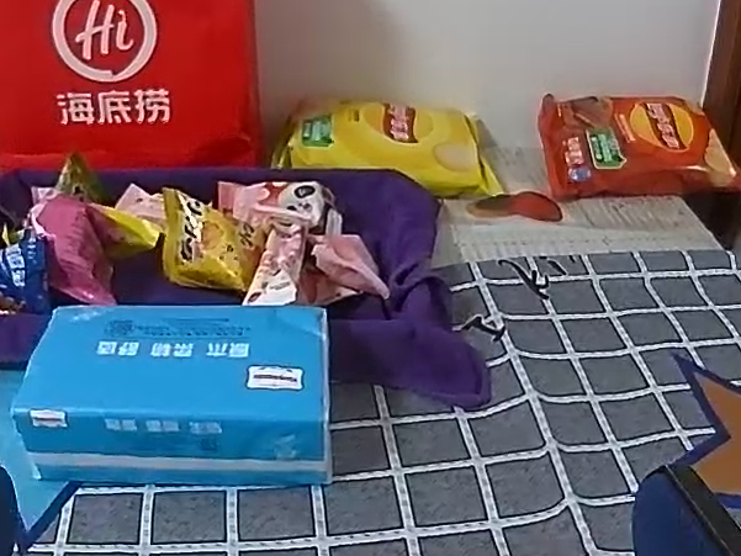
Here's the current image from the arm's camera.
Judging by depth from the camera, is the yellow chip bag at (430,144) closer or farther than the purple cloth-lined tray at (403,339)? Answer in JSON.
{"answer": "farther"}
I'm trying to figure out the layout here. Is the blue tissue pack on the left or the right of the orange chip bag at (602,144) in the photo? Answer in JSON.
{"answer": "left"}
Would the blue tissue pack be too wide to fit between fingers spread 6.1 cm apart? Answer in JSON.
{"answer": true}
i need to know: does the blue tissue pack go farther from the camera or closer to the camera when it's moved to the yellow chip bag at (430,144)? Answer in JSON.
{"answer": "farther"}
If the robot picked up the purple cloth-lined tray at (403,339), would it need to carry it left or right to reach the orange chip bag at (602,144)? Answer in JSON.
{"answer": "right"}
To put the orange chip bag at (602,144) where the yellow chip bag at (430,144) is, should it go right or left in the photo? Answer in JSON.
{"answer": "left"}
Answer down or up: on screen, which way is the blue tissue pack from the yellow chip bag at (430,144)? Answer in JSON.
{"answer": "down"}
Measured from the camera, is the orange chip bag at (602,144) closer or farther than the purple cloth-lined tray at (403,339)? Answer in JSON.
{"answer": "farther"}
